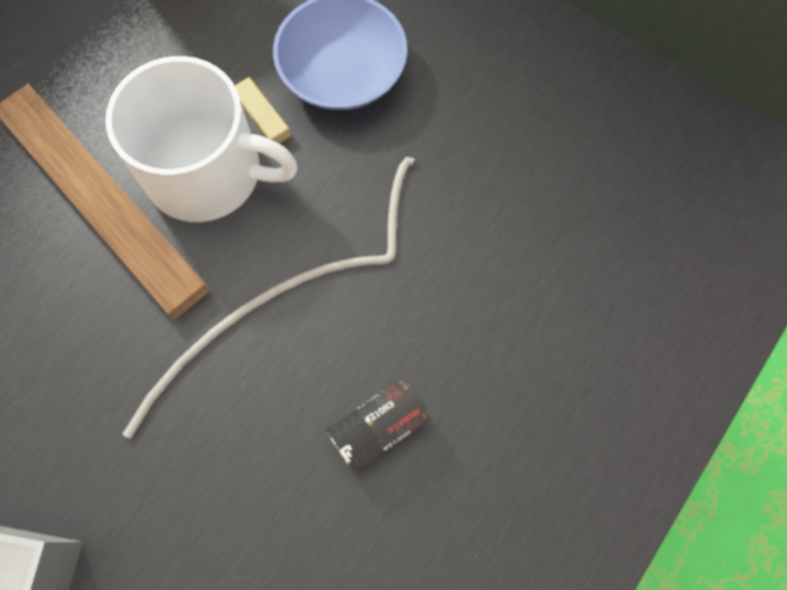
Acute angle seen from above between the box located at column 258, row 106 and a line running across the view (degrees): 54
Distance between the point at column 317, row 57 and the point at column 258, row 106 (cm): 7
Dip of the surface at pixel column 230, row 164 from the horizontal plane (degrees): 90
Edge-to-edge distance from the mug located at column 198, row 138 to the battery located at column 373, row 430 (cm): 16
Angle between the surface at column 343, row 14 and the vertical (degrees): 38
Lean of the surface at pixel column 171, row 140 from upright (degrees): 90
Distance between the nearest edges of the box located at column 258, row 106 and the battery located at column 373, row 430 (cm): 21
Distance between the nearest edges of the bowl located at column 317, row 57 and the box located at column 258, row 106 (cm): 2
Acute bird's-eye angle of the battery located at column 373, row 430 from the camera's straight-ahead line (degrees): 55
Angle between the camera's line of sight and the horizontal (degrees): 72
